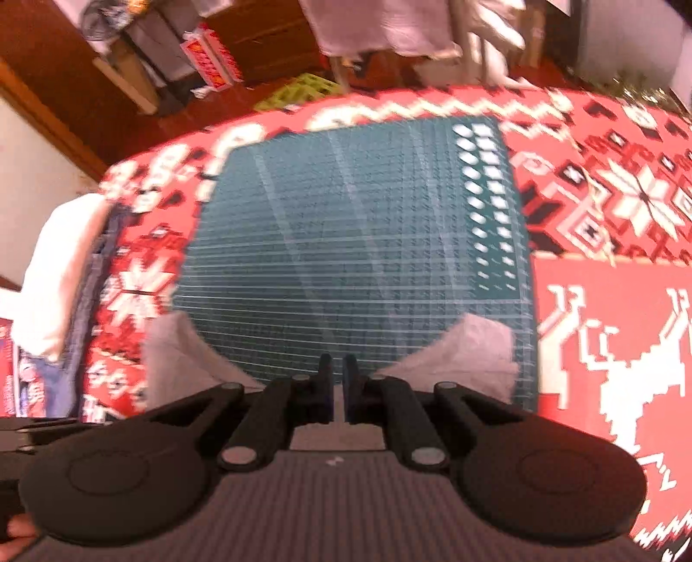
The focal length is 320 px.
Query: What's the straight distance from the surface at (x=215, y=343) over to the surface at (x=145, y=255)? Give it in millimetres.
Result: 162 mm.
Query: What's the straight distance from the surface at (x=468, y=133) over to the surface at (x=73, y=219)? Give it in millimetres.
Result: 449 mm.
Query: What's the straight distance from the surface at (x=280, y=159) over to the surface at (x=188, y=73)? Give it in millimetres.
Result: 2043 mm.
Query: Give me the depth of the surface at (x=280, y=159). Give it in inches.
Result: 11.9 in.
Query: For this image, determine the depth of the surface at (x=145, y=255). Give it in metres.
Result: 0.315 m.
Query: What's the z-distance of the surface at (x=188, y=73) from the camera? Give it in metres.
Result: 1.629 m.
